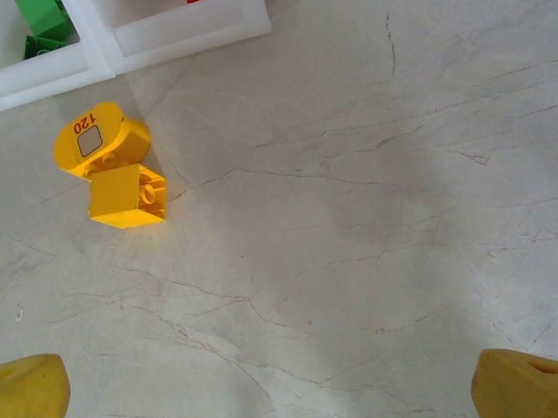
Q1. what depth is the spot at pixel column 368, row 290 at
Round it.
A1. 22 cm.

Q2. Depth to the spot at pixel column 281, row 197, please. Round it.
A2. Its depth is about 26 cm.

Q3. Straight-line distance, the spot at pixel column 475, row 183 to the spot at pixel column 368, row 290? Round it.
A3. Around 8 cm.

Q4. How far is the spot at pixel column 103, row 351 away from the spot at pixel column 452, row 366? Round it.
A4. ~22 cm

